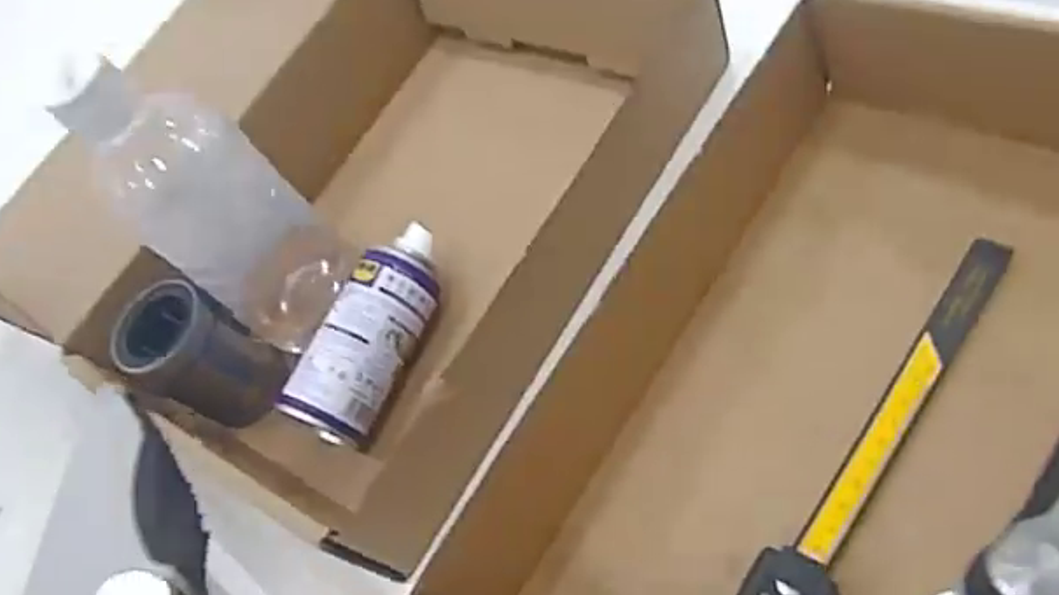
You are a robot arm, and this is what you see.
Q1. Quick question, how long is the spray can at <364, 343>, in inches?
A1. 4.5 in

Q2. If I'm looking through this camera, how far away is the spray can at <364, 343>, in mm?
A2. 394 mm

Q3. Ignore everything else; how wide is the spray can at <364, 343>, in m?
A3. 0.044 m

